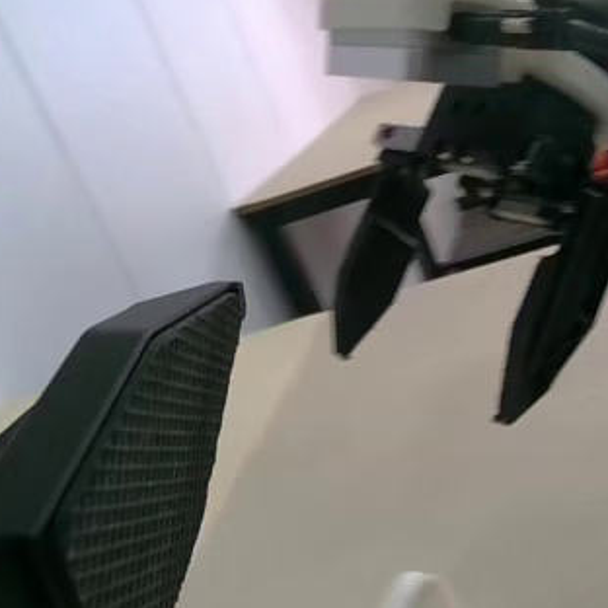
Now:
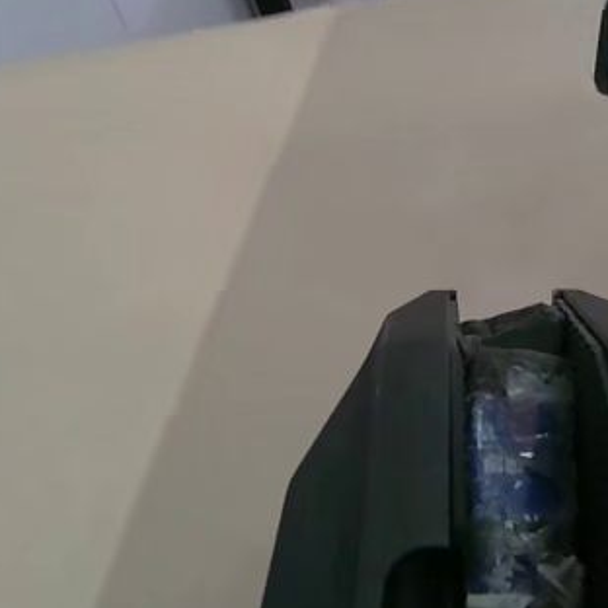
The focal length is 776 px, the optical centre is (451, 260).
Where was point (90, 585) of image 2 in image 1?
out of view
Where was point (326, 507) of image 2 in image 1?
on the gripper
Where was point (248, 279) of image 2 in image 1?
[205, 574]
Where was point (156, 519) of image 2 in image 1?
out of view
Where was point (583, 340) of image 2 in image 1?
on the gripper
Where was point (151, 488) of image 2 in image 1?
out of view
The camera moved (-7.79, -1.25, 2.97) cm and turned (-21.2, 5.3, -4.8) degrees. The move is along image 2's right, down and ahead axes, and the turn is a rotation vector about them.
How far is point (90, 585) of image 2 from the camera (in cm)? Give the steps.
Same point in image 1: out of view, so can't triangulate
Depth by eye ≈ 29.5 cm
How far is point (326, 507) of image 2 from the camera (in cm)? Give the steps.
Same point in image 1: it moves with the camera, so can't triangulate
Depth by eye ≈ 6.3 cm
